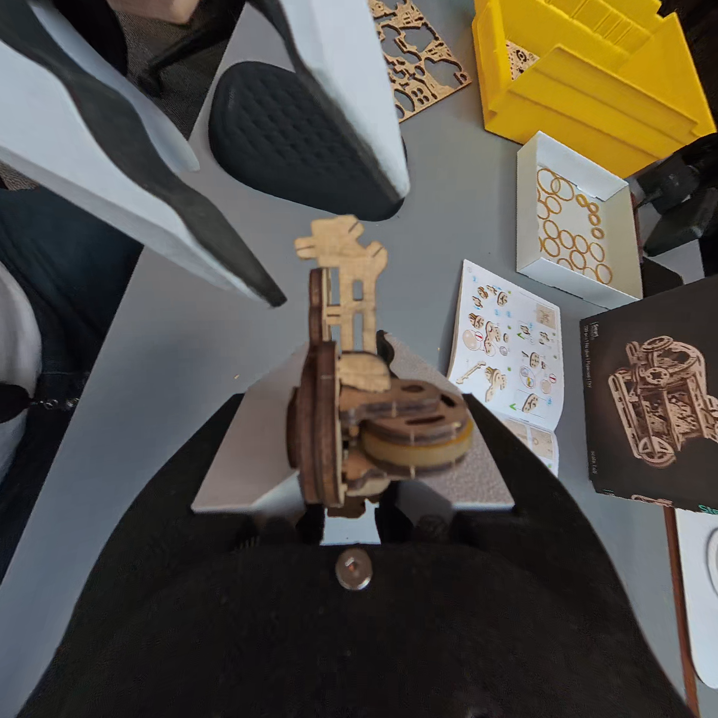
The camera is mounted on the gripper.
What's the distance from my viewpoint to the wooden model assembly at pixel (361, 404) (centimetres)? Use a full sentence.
Along the camera's viewing axis, the wooden model assembly at pixel (361, 404) is 5.7 cm out.
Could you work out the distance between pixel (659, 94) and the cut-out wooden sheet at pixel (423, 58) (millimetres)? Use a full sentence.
Measured in 3D, the distance from pixel (659, 94) to the cut-out wooden sheet at pixel (423, 58) is 354 mm.
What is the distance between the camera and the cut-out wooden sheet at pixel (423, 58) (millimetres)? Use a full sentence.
The estimated depth of the cut-out wooden sheet at pixel (423, 58) from the camera is 374 mm.
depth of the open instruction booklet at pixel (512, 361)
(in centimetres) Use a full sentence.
Relative to the camera, the open instruction booklet at pixel (512, 361) sits at a depth of 31.0 cm.
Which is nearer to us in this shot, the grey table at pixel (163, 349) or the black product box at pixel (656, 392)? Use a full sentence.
Of the grey table at pixel (163, 349) and the black product box at pixel (656, 392), the lower depth value goes to the grey table.
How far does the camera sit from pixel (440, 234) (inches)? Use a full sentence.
The z-distance from the camera to pixel (440, 234) is 12.9 in.
